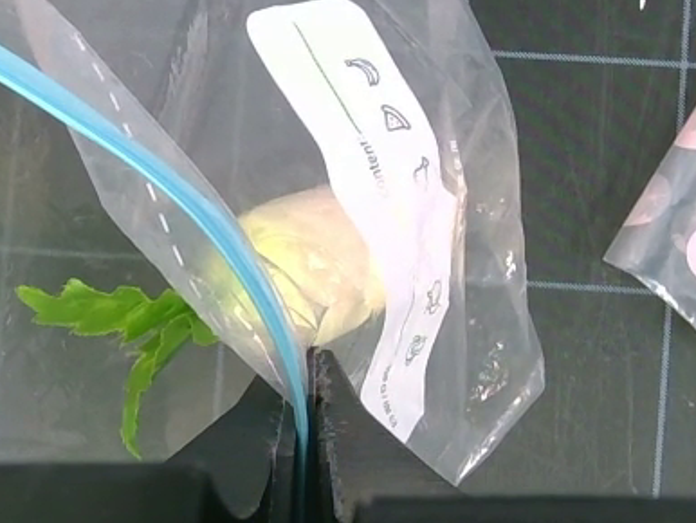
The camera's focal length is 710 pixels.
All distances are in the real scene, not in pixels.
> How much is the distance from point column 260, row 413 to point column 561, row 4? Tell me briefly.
Close to 30.2 cm.
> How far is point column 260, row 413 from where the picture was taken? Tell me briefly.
It's 10.3 cm away.
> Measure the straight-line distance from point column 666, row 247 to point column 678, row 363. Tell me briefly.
Roughly 6.6 cm in a straight line.
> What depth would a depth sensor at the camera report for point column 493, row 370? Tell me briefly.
Approximately 33.5 cm.
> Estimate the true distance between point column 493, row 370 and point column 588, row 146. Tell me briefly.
Close to 11.4 cm.
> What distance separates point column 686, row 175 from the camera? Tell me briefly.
The depth is 30.5 cm.
